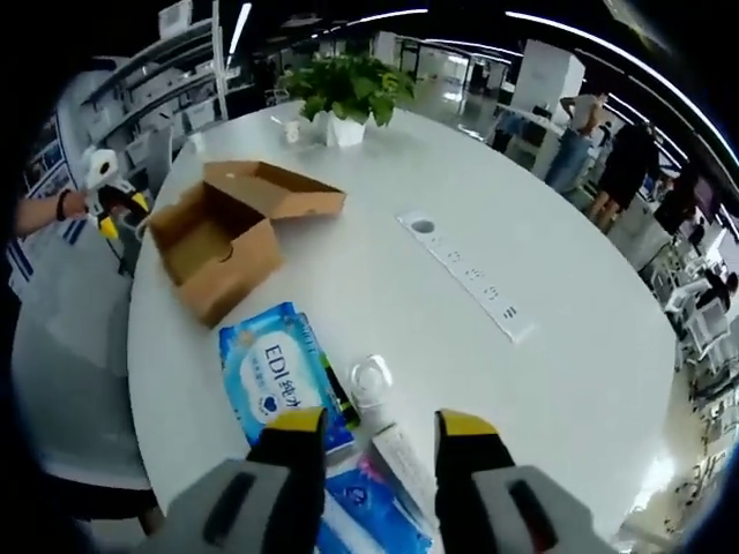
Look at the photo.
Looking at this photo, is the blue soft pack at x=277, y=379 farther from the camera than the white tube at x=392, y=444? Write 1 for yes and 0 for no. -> 1
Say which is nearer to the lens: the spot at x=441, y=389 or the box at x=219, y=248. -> spot at x=441, y=389
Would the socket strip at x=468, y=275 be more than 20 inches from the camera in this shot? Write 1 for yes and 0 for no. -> 0
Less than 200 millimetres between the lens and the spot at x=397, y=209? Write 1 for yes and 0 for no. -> 0
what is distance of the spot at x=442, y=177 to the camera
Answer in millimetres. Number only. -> 544
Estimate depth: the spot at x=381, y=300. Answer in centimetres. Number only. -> 33.0
